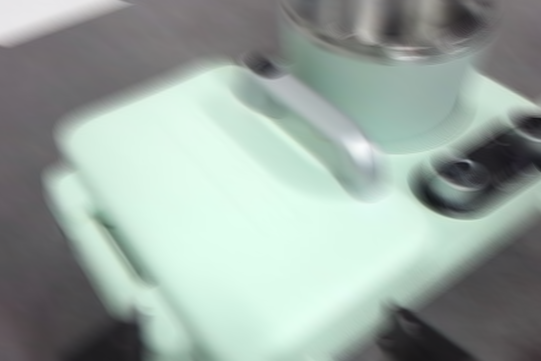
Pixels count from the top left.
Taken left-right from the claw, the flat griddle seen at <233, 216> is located 21 mm left.
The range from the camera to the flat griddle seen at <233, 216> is 352 mm.
